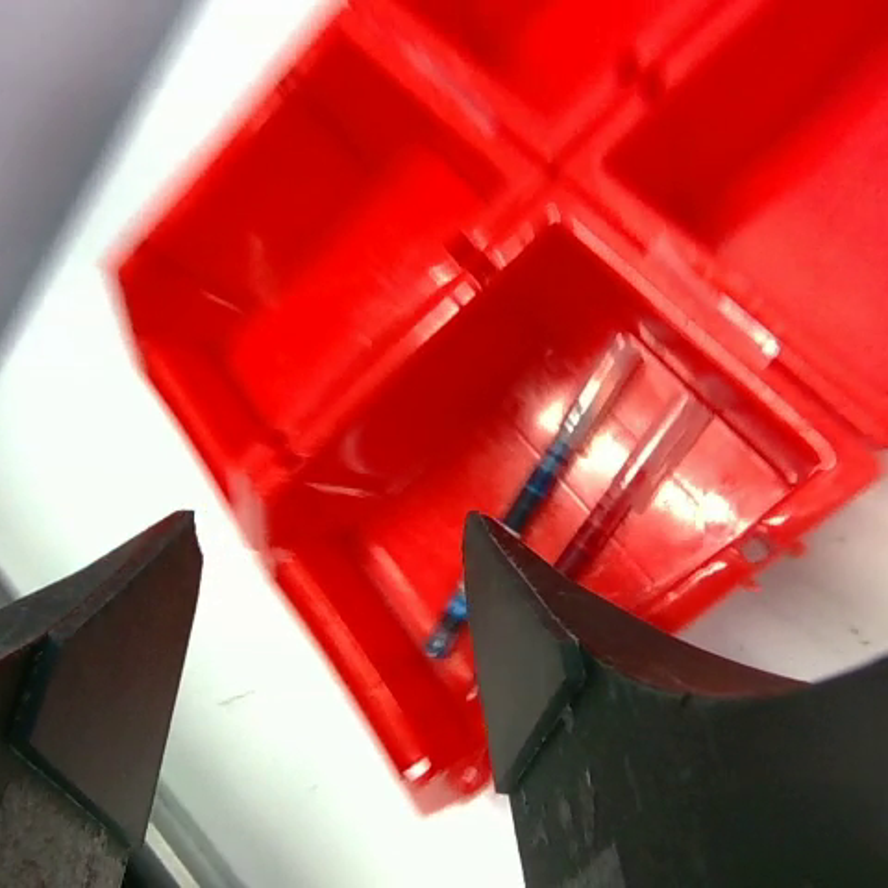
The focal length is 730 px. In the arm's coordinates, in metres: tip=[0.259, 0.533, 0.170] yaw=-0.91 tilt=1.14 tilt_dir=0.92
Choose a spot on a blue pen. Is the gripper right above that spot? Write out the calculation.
Blue pen: at (535, 487)
Where the gripper would land: (532, 560)
Offset right in the picture ≈ 0.004 m
Offset up in the picture ≈ 0.028 m
Picture right, in the arm's axes = (cos(yaw), sin(yaw)) = (cos(-0.91), sin(-0.91)) = (0.614, -0.790)
Picture up, in the arm's axes = (-sin(yaw), cos(yaw)) = (0.790, 0.614)
Move = offset right × picture right + offset up × picture up = 0.004 × (0.614, -0.790) + 0.028 × (0.790, 0.614) = (0.025, 0.014) m
Goal = tip + move = (0.259, 0.533) + (0.025, 0.014) = (0.284, 0.547) m
Distance to move = √(0.025² + 0.014²) = 0.029 m
Lined up (within 0.02 m)? 0.029 ≥ 0.02, so no
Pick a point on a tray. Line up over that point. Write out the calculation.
Tray: at (306, 313)
Where the gripper would land: (532, 560)
Offset right in the picture ≈ -0.101 m
Offset up in the picture ≈ 0.116 m
Picture right, in the arm's axes = (cos(yaw), sin(yaw)) = (cos(-0.91), sin(-0.91)) = (0.614, -0.790)
Picture up, in the arm's axes = (-sin(yaw), cos(yaw)) = (0.790, 0.614)
Move = offset right × picture right + offset up × picture up = -0.101 × (0.614, -0.790) + 0.116 × (0.790, 0.614) = (0.030, 0.151) m
Goal = tip + move = (0.259, 0.533) + (0.030, 0.151) = (0.289, 0.684) m
Distance to move = √(0.030² + 0.151²) = 0.154 m
Lined up already (within 0.02 m)? 0.154 ≥ 0.02, so no
